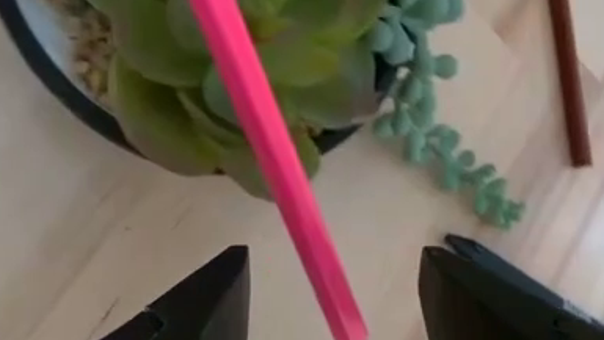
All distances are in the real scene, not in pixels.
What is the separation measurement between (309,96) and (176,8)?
32mm

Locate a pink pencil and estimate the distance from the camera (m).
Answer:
[262, 129], 0.088 m

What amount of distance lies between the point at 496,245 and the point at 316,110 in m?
0.142

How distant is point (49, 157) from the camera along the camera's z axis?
15.3cm

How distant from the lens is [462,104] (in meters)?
0.216

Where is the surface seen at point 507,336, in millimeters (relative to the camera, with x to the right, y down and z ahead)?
(29, 24, 72)

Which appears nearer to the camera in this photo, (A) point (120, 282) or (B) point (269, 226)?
(A) point (120, 282)

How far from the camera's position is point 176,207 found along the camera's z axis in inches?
6.55

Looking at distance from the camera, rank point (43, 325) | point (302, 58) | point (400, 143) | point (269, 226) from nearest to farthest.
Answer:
point (302, 58), point (43, 325), point (269, 226), point (400, 143)

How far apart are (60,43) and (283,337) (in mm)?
120

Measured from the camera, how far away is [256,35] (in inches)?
3.88

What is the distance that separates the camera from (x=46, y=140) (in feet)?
0.501

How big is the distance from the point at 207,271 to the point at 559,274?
19.5cm

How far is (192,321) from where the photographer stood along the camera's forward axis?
0.230 ft

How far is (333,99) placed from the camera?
111 mm

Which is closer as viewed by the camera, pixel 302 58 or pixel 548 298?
pixel 302 58

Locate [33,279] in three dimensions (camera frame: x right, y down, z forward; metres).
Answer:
(-0.079, 0.033, 0.148)

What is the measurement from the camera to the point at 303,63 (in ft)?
0.338
